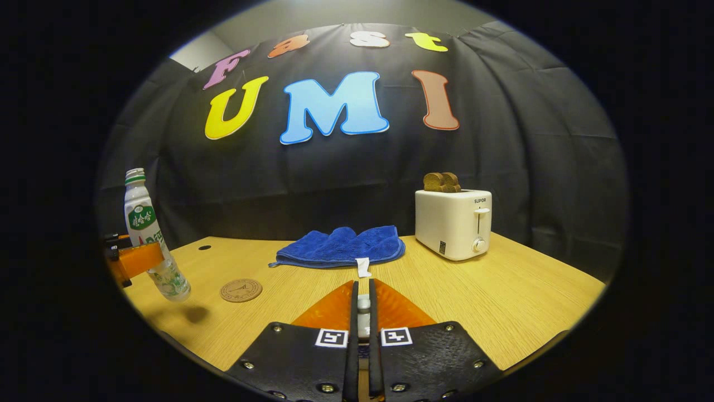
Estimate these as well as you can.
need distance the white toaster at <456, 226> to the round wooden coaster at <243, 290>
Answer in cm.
44.9 cm
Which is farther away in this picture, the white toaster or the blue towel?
the blue towel
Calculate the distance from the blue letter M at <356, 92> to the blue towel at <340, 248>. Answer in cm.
60.8 cm
